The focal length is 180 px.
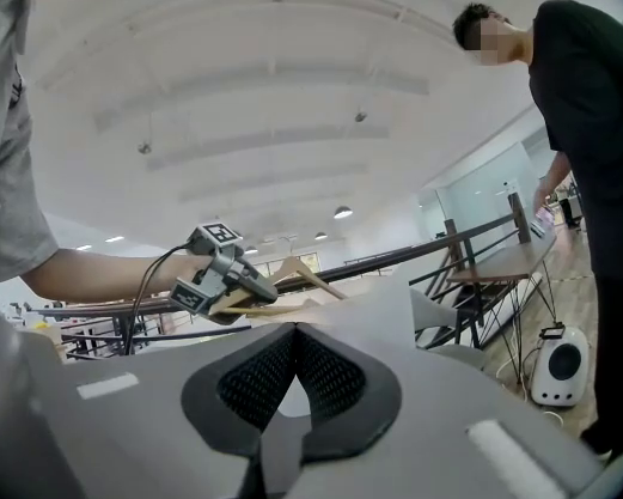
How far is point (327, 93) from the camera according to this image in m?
2.417

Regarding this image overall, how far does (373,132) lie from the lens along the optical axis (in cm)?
353.8

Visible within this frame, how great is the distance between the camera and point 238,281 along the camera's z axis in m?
0.289

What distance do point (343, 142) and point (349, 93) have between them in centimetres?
130.0

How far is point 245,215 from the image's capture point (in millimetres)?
5905

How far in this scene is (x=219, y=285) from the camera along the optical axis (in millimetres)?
264

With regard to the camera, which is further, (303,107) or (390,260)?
(303,107)

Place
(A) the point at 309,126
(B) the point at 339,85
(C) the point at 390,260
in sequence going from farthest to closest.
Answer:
(A) the point at 309,126 > (B) the point at 339,85 > (C) the point at 390,260

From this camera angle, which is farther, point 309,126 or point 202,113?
point 309,126

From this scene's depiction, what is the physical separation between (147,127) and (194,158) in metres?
1.166

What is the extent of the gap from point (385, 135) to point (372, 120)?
71.1 cm

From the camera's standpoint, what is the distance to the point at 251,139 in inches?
120.10

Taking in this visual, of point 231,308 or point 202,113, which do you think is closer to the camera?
point 231,308

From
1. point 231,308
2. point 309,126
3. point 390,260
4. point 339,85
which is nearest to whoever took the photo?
point 231,308

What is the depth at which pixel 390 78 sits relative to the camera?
2.175 meters

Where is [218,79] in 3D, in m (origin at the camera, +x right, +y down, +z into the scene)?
(-1.262, -2.337, 1.680)

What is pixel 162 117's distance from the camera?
73.36 inches

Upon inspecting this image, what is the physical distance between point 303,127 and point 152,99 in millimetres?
2660

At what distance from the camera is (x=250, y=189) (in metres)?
4.636

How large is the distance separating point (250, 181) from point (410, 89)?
4.120 m

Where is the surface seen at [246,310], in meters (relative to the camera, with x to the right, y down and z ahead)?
(-0.108, 0.105, 0.291)

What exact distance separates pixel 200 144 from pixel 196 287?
377.1 centimetres

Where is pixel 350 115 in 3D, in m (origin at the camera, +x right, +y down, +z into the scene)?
(0.822, -2.607, 2.980)
